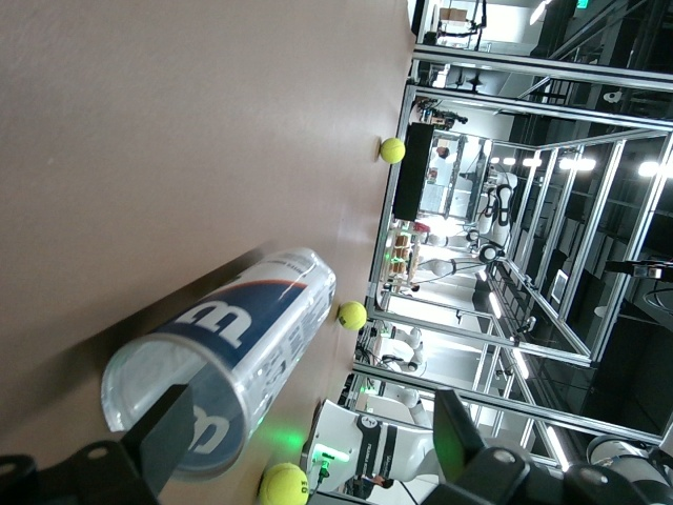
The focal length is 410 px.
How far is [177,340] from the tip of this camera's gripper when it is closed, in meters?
0.07

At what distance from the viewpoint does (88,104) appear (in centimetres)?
15.4

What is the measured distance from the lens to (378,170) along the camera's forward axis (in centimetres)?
117.2

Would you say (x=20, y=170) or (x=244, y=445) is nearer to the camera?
(x=20, y=170)

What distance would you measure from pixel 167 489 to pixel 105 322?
0.16 m

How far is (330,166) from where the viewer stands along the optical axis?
0.57 metres

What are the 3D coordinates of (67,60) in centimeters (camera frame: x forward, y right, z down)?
(14.2, -9.6, -6.9)

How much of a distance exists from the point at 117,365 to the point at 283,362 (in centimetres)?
8.5

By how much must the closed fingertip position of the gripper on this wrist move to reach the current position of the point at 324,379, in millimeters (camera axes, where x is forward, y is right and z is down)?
(773, -25, 219)

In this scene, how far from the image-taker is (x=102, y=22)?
153 mm

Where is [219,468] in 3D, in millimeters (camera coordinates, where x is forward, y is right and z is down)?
(191, -57, 100)

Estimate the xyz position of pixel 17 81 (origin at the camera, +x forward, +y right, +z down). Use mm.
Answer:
(127, -101, -55)

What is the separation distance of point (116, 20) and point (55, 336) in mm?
127

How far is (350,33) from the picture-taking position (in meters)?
0.53

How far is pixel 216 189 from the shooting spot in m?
0.26

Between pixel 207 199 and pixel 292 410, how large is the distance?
1.599ft

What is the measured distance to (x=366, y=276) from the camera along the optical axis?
1457mm

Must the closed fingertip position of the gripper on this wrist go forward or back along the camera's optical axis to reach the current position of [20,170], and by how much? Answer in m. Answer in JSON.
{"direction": "back", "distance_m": 0.031}

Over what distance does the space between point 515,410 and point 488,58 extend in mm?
1251

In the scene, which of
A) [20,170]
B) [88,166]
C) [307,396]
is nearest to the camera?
[20,170]

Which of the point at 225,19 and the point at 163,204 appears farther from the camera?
the point at 225,19

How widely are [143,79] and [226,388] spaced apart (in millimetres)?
143

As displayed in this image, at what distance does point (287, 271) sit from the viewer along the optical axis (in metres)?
0.30

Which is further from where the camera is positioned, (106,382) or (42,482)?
(106,382)

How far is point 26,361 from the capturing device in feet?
0.49

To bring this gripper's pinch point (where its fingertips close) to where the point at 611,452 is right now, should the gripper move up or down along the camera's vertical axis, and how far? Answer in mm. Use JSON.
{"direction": "down", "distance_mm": 356}

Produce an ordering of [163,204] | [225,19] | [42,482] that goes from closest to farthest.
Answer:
1. [42,482]
2. [163,204]
3. [225,19]
